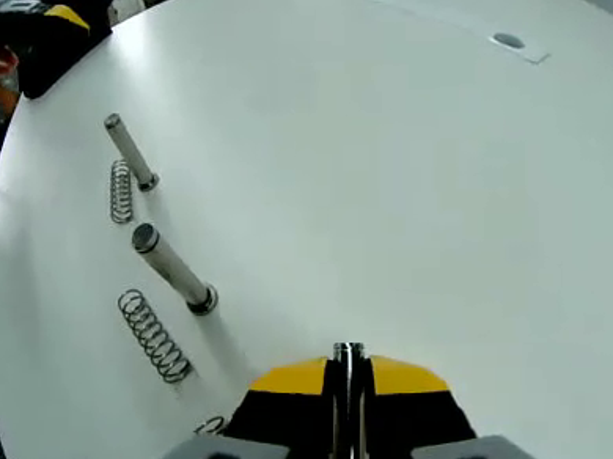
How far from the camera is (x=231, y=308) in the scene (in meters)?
0.15

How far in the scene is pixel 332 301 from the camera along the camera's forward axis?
15.1 centimetres

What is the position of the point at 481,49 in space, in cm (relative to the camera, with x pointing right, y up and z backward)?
(17.8, 18.7, -27.3)

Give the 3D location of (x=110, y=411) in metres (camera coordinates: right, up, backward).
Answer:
(-0.103, -0.093, -0.129)

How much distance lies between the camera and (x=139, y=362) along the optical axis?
0.14 m

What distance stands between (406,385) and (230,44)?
379 mm

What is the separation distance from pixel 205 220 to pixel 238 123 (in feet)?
0.30

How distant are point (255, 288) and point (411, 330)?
0.08 m

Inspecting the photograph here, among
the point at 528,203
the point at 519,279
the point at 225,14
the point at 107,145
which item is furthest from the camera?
the point at 225,14

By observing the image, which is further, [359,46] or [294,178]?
[359,46]

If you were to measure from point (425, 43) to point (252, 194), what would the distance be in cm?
24.4

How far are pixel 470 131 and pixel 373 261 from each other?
0.406 ft

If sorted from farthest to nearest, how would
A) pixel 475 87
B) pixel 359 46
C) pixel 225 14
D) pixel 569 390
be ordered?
pixel 225 14 → pixel 359 46 → pixel 475 87 → pixel 569 390

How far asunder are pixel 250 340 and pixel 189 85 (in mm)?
255

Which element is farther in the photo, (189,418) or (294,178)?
(294,178)

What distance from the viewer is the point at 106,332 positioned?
0.508 feet

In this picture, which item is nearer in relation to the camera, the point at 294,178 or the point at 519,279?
the point at 519,279

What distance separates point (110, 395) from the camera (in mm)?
134

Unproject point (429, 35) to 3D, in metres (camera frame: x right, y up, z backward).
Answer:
(0.129, 0.211, -0.297)

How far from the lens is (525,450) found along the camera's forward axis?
0.307 ft

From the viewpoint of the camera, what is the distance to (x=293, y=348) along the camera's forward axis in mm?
140

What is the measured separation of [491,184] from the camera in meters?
0.17

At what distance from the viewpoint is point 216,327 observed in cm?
15.1
